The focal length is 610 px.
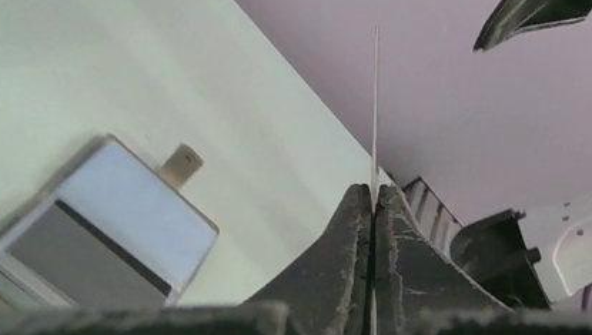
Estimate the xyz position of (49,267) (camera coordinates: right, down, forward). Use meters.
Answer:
(-0.125, 0.051, 0.340)

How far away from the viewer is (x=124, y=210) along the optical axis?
1.321ft

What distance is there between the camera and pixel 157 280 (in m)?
0.388

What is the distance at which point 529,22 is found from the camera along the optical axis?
0.233 m

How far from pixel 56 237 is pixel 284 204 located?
237 mm

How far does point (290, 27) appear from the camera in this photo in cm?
80.7

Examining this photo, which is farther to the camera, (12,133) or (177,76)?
(177,76)

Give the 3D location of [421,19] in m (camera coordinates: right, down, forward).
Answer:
(0.159, -0.187, 0.749)

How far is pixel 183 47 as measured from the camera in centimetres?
59.8

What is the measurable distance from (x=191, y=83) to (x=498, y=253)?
30.9cm

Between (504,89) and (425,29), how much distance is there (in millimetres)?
126

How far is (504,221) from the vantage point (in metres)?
0.494

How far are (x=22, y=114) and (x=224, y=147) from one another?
0.177 meters

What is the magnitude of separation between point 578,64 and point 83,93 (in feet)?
1.838

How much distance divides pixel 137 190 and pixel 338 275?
0.346m

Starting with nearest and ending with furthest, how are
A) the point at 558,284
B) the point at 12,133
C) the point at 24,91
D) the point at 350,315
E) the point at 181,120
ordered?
the point at 350,315
the point at 12,133
the point at 24,91
the point at 558,284
the point at 181,120

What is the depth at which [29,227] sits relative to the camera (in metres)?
0.347

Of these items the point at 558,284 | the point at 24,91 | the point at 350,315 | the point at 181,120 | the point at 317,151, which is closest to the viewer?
the point at 350,315

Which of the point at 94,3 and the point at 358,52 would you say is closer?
the point at 94,3

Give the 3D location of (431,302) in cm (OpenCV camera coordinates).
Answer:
(1.8, 1.7, 7.9)

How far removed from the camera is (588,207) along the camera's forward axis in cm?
46.2

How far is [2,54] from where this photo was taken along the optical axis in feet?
1.406

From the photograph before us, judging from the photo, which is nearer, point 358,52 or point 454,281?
point 454,281
